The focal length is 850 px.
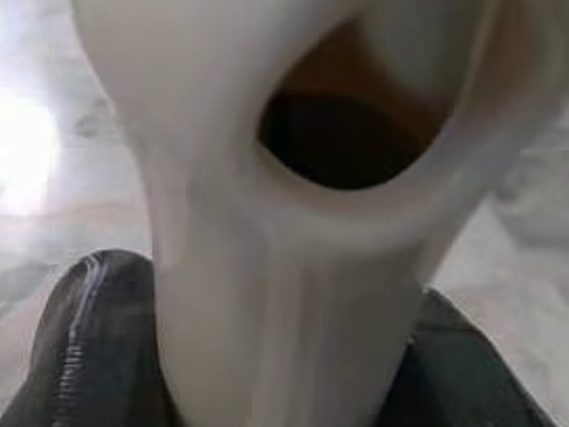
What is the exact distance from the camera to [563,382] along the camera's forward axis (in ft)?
3.38

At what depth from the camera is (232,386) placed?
0.220 ft

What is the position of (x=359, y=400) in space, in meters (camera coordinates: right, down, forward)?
(0.006, 0.015, 0.070)

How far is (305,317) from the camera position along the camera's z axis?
0.199ft

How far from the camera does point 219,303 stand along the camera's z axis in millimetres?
61

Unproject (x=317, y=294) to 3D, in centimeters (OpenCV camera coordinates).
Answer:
(0.2, 0.6, 6.0)

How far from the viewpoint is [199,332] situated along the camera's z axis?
6.5 cm

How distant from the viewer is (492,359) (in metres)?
0.08

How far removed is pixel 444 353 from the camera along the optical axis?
79 millimetres

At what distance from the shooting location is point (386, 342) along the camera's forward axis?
0.07 metres

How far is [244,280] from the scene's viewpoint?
2.34 inches

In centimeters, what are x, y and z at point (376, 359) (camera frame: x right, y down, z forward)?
(0.7, 1.1, 6.7)
